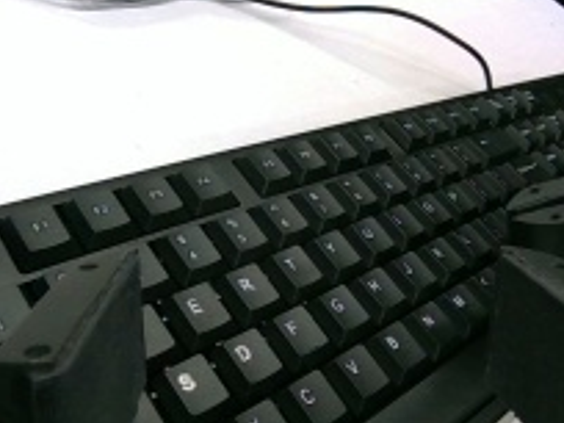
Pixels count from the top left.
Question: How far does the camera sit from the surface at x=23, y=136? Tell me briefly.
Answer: Close to 0.216 m.

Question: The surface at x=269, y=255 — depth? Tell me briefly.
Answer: Maybe 0.196 m.

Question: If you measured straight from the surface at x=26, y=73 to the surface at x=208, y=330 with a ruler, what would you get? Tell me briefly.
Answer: About 0.143 m, straight-line.

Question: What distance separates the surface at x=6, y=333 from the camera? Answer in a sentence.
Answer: Its depth is about 0.140 m.

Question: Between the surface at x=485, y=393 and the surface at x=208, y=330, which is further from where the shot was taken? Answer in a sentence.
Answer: It's the surface at x=485, y=393.

